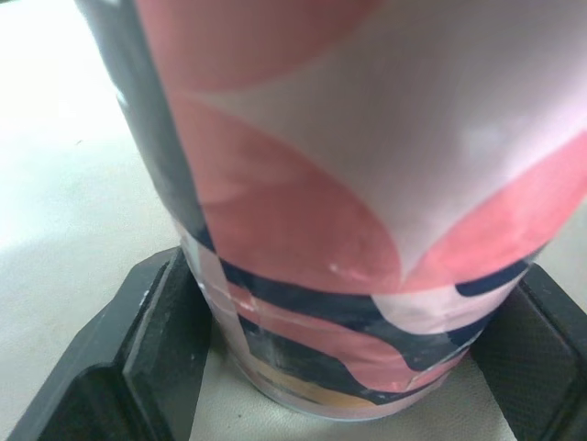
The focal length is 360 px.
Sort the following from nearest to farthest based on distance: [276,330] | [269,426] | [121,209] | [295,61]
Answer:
[295,61] → [276,330] → [269,426] → [121,209]

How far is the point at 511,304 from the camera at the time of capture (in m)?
0.067

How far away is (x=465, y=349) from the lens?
0.223 ft

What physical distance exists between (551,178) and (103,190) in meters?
0.124

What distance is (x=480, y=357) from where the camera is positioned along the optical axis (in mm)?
77

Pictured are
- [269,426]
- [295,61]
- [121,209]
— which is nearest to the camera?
[295,61]

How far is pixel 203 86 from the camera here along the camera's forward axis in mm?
38

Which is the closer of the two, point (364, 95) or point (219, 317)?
point (364, 95)

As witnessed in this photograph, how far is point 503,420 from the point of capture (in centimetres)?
7.6

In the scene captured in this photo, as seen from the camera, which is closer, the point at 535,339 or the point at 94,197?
the point at 535,339

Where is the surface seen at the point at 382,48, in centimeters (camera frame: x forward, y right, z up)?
(3.3, 0.8, 1.6)

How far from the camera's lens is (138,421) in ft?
0.190

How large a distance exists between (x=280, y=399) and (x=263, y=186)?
2.09 inches

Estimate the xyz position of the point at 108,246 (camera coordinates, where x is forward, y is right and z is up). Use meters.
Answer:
(0.107, -0.055, -0.007)

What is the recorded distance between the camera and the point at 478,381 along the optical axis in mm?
79

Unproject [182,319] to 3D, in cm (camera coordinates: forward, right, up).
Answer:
(6.7, -2.1, -1.8)

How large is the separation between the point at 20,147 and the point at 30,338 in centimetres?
8.7

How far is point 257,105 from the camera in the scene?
37 millimetres

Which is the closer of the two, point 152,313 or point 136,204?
point 152,313

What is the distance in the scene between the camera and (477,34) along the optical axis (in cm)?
3.2

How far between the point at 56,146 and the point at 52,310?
7.5cm

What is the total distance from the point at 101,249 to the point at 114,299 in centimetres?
5.0

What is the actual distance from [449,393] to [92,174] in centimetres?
12.8
